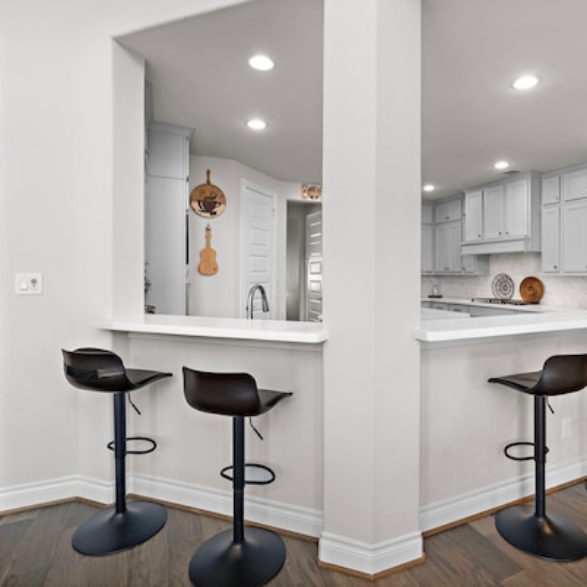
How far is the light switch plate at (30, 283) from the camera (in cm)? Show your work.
Edges: (14, 283), (42, 283)
True size ≈ 14.2 cm
Size in pixels = 42 - 14 = 28 px
Focal length ≈ 430 px
Depth = focal length * true size / size in pixels = 430 * 14.2 / 28 = 218.1 cm
